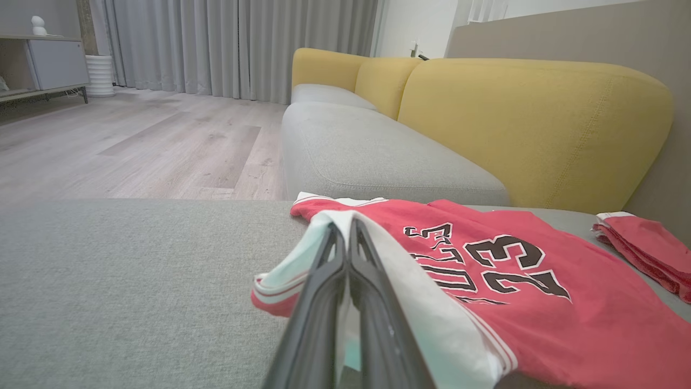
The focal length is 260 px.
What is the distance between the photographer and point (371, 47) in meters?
3.27

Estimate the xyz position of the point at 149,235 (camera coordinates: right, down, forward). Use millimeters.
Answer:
(-203, 31, 268)

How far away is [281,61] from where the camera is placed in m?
3.17

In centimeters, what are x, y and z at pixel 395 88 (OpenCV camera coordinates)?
(31.2, -72.7, 163.2)

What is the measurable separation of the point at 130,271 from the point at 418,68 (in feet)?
5.16

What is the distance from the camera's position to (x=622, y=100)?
0.55m

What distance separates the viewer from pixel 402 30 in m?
2.35

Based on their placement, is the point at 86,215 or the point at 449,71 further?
the point at 449,71

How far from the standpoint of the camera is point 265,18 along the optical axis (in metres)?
2.94

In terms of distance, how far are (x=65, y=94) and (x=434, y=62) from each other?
3.10 metres

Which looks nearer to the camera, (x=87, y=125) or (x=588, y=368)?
(x=588, y=368)

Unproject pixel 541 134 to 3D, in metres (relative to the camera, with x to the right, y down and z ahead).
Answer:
(0.515, -0.187, 0.678)

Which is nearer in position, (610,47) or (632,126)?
(632,126)

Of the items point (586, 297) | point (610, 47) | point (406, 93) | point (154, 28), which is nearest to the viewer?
point (586, 297)

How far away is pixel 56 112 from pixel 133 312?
2644mm

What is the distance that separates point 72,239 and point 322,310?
0.32 metres

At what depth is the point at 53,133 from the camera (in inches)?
56.36

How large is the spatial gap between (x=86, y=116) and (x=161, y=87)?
1.51m

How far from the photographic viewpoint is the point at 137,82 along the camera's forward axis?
2974 mm

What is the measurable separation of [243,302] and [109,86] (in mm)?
3316

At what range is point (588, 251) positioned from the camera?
30.6cm

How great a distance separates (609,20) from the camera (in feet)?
2.50

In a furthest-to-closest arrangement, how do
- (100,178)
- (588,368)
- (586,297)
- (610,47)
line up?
1. (100,178)
2. (610,47)
3. (586,297)
4. (588,368)
